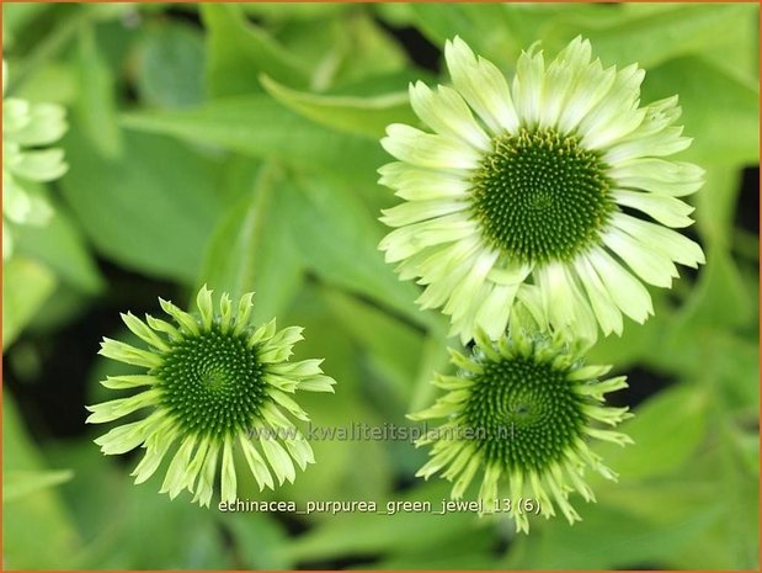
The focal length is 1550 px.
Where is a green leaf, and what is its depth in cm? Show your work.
Pixel: (268, 137)
Edges: (126, 115), (384, 159)
Size in pixels = √((384 - 126)² + (159 - 115)²) = 262 px
Physical size ≈ 7.5 cm
Depth = focal length · physical size / size in pixels = 1550 · 7.5 / 262 = 44.4 cm
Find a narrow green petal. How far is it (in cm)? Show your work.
Pixel: (228, 473)
Edges: (228, 438), (229, 502)
Size in pixels = √((229 - 228)² + (502 - 438)²) = 64 px
Physical size ≈ 1.4 cm
Depth = focal length · physical size / size in pixels = 1550 · 1.4 / 64 = 33.9 cm
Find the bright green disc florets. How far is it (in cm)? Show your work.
Pixel: (541, 196)
Edges: (473, 179), (609, 212)
Size in pixels = √((609 - 473)² + (212 - 179)²) = 140 px
Physical size ≈ 3.3 cm
Depth = focal length · physical size / size in pixels = 1550 · 3.3 / 140 = 36.5 cm
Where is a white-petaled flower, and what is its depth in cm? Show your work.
Pixel: (539, 191)
Edges: (382, 181), (692, 208)
Size in pixels = √((692 - 382)² + (208 - 181)²) = 311 px
Physical size ≈ 7.0 cm
Depth = focal length · physical size / size in pixels = 1550 · 7.0 / 311 = 34.9 cm
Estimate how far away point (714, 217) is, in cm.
53.6
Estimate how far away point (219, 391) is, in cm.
34.4
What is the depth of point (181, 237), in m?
0.584
